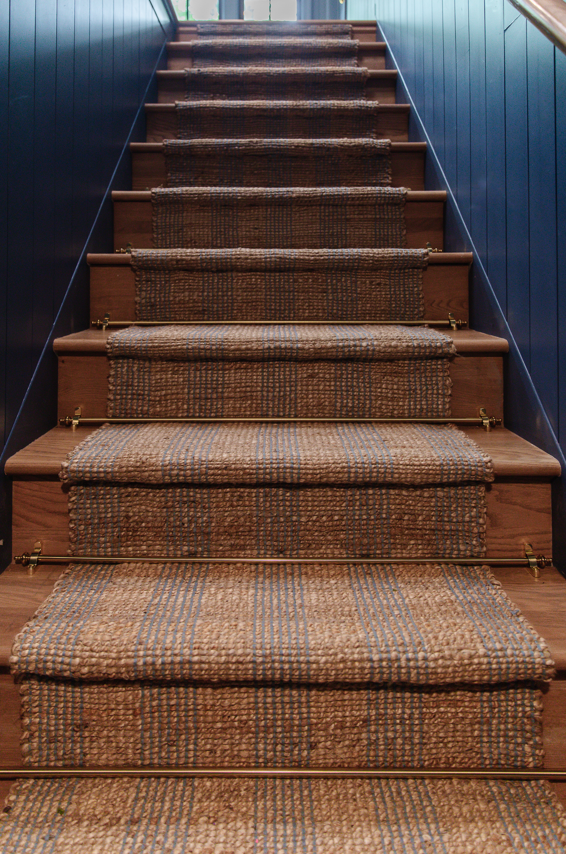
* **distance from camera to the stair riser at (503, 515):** 1208 millimetres
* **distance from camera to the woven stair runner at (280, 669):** 970 millimetres
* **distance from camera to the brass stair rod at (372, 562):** 1178 millimetres
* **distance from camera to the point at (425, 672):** 969 millimetres
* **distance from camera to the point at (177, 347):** 1391 millimetres
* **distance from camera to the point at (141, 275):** 1625 millimetres
